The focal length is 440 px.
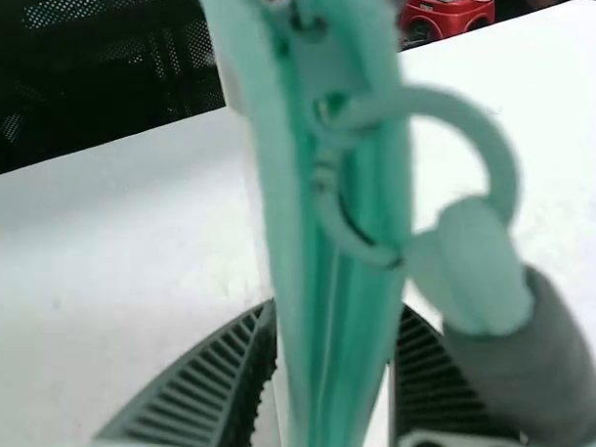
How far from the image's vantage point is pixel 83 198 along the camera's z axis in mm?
381

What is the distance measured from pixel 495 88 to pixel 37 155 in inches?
20.35

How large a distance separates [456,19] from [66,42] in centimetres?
136.9

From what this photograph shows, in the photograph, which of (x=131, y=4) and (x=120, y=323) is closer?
(x=120, y=323)

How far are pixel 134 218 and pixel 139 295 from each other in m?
0.08

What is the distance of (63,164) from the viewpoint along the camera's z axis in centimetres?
42.1

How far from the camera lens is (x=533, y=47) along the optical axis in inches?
19.92

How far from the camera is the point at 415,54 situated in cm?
52.3

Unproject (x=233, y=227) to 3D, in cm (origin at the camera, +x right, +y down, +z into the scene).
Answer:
(-4.9, 0.3, 33.6)

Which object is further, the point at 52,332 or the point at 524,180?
the point at 524,180

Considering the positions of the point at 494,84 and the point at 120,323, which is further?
the point at 494,84

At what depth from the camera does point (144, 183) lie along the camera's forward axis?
38.8 centimetres

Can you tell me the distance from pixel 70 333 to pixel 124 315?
1.31 inches

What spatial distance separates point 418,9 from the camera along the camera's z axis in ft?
5.10

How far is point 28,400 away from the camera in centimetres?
24.8

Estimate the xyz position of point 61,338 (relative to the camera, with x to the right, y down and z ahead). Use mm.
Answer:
(-147, 72, 277)

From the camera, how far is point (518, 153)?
0.37 meters

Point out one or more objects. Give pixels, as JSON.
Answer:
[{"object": "pouch", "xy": [330, 235]}]
